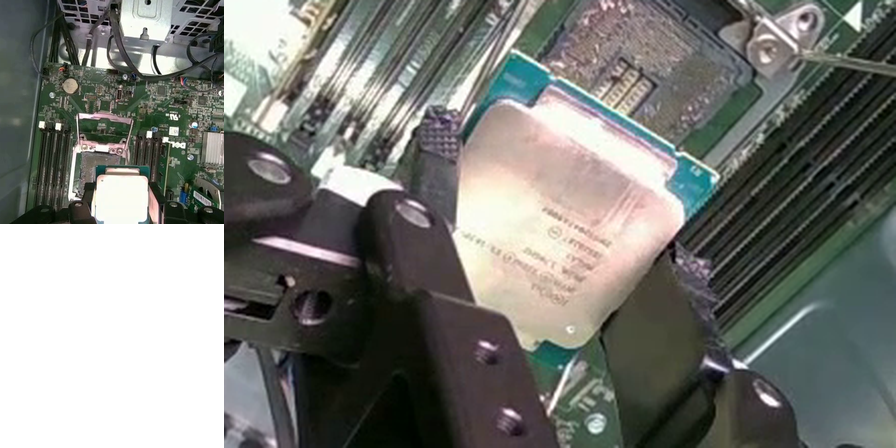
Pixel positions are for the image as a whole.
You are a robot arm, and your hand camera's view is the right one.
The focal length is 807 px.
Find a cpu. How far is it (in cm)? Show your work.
Position in the image: (570, 233)
Edges: (460, 151), (643, 274)
Size in the image = √((643 - 460)² + (274 - 151)²) = 220 px
Real size ≈ 4.2 cm
Distance = focal length · real size / size in the image = 807 · 4.2 / 220 = 15.4 cm
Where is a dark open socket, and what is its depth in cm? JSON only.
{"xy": [662, 31], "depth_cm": 22.0}
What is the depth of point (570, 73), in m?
0.23
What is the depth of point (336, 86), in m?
0.23
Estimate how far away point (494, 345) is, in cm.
8.8
